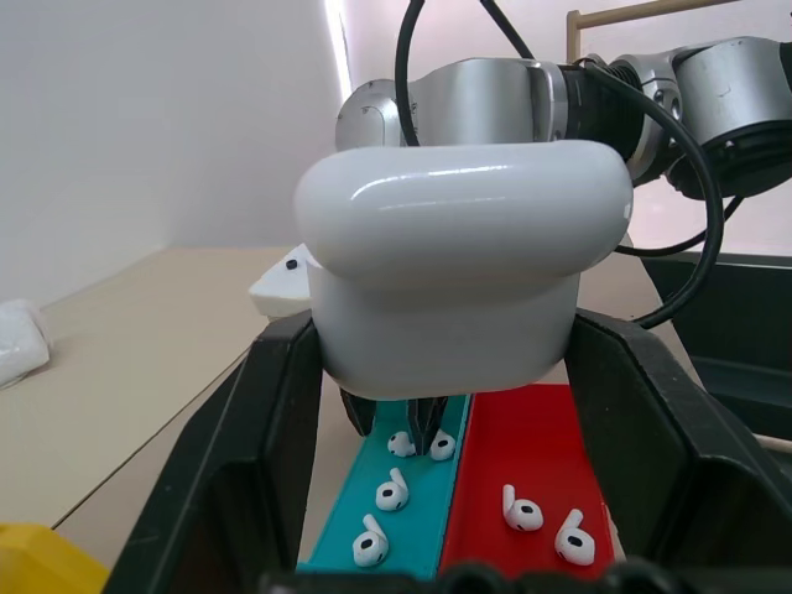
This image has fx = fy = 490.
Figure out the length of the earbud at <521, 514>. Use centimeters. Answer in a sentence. The span of the earbud at <521, 514> along its longest direction is 2.3 cm.
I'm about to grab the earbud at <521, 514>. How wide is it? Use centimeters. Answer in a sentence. The earbud at <521, 514> is roughly 1.5 cm across.
